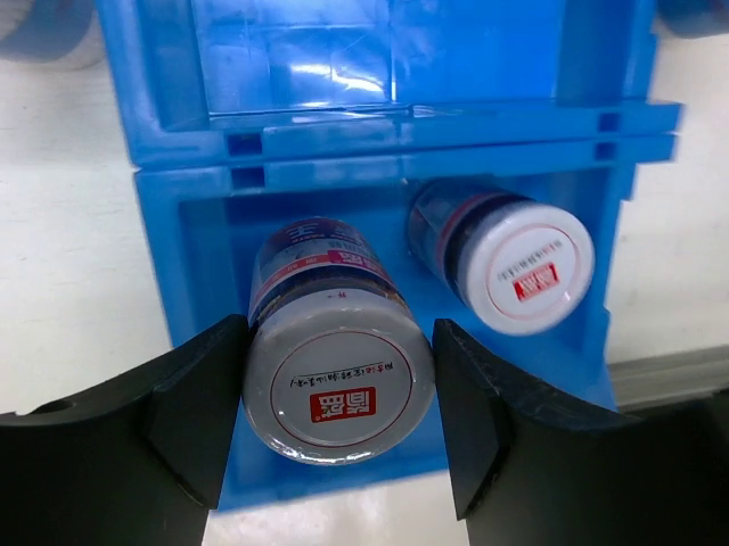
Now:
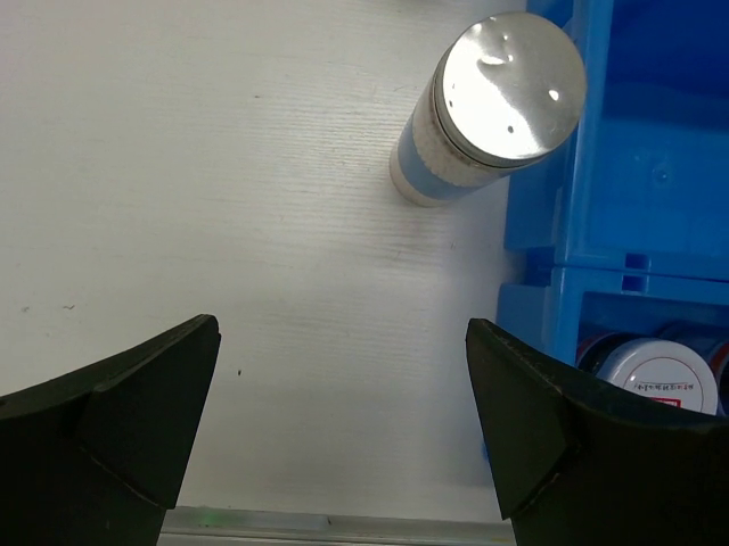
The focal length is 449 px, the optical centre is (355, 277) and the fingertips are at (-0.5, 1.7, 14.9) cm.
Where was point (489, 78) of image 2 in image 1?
out of view
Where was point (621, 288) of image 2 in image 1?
[231, 187]
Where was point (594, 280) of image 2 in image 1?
[186, 183]
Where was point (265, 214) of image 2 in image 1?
out of view
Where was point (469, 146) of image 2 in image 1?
out of view
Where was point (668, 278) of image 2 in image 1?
[301, 162]
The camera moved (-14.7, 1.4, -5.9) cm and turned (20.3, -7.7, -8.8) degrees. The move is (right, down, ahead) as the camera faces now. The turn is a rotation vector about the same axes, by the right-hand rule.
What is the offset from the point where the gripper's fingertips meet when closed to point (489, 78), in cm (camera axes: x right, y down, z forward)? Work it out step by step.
In image 1: out of view, so can't triangulate
Depth by eye: about 17.0 cm
Right of the camera = (x - centre x) * depth / focal length = (489 - 355) * 17.0 / 449 = 5.1 cm
Down from the camera = (y - centre y) * depth / focal length = (78 - 277) * 17.0 / 449 = -7.5 cm
Offset = (right, down, depth) - fingertips = (5.1, -7.5, 17.0) - (-0.5, 1.7, 14.9) = (5.6, -9.2, 2.1) cm
Would closing now pinch that exact spot? no
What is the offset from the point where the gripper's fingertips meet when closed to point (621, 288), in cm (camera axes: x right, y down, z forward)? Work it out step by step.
In image 1: (231, 187)
Lens distortion: small
Without the rotation = (231, 187) rotated by (-20.3, 7.7, 8.8) degrees = (298, 335)
Parallax in x = 298 - 621 = -323 px
Pixels from centre = 298 - 355 = -57 px
Depth = (focal length * move right - pixels from centre * move ahead) / parallax = (449 * (-14.7) - (-57) * (-5.9)) / (-323) = (-6600.3 - 336.3) / (-323) = -6936.6 / (-323) = 21.5 cm
Right of the camera: about 12.9 cm
Down from the camera: about 0.5 cm
Offset = (right, down, depth) - fingertips = (12.9, 0.5, 21.5) - (-0.5, 1.7, 14.9) = (13.4, -1.2, 6.6) cm
Would closing now pinch that exact spot? no
